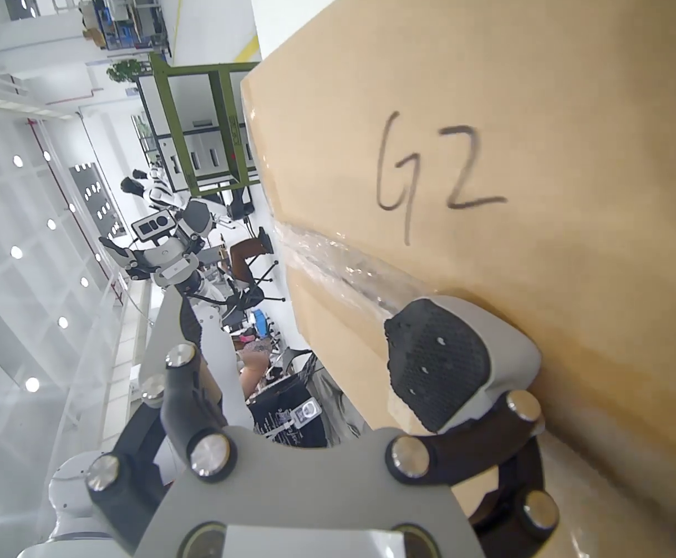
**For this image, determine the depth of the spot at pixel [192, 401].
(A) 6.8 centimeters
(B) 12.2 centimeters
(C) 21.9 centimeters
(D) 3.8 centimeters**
A

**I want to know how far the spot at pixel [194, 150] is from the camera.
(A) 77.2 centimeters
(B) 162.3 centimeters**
B

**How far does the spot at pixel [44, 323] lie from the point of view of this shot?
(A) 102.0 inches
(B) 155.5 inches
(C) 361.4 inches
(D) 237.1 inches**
B

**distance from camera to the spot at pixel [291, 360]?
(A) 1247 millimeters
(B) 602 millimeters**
A

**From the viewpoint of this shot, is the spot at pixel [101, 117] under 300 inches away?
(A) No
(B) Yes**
B

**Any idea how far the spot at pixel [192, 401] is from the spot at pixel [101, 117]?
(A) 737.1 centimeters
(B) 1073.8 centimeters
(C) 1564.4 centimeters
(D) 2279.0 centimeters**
A

